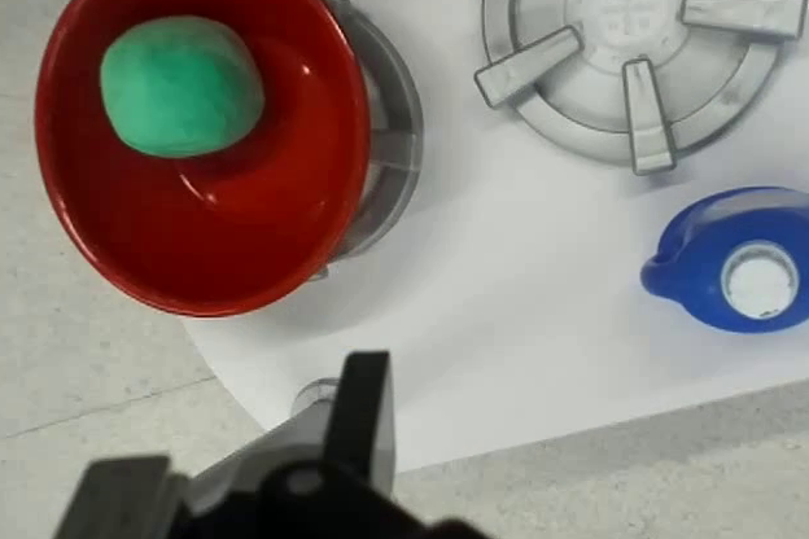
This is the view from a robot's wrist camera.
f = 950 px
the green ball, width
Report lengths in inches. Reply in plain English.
The green ball: about 2.6 inches.
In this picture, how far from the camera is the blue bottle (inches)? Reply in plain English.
That's 11.5 inches.
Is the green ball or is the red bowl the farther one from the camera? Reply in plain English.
The farther one is the red bowl.
